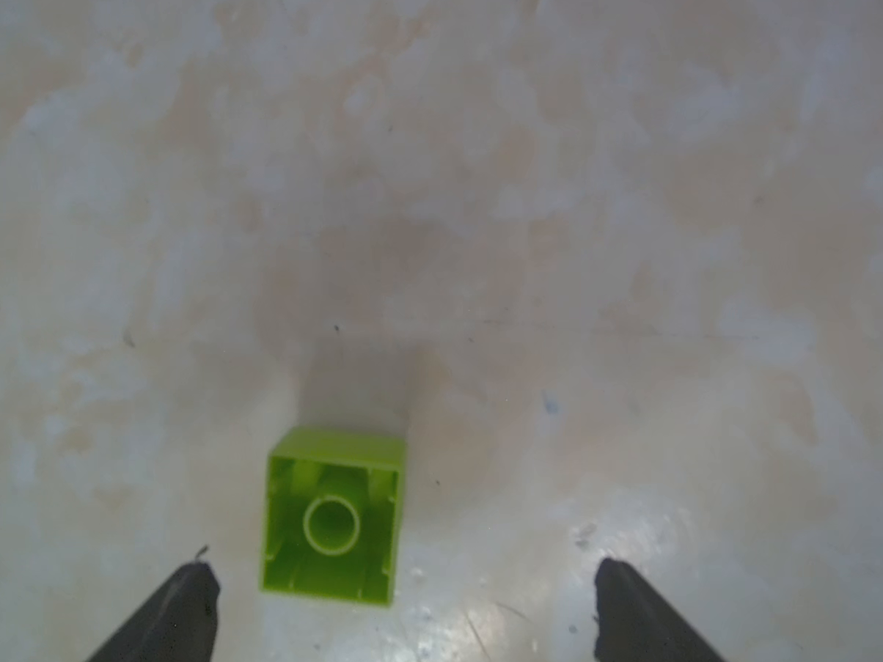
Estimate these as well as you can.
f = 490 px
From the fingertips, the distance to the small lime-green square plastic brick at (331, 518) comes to 3.2 centimetres.
